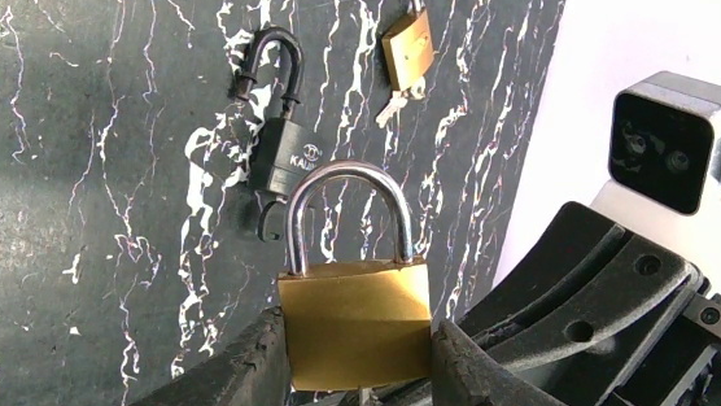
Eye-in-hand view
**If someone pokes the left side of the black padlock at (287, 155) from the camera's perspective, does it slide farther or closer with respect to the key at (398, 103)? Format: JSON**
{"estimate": "closer"}

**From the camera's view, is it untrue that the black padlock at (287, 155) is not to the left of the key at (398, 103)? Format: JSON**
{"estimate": "yes"}

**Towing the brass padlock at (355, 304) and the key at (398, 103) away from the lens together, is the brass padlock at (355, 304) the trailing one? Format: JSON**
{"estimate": "yes"}

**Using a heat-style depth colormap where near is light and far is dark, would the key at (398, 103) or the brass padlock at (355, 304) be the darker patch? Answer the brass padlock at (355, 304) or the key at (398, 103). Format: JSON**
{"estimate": "the key"}

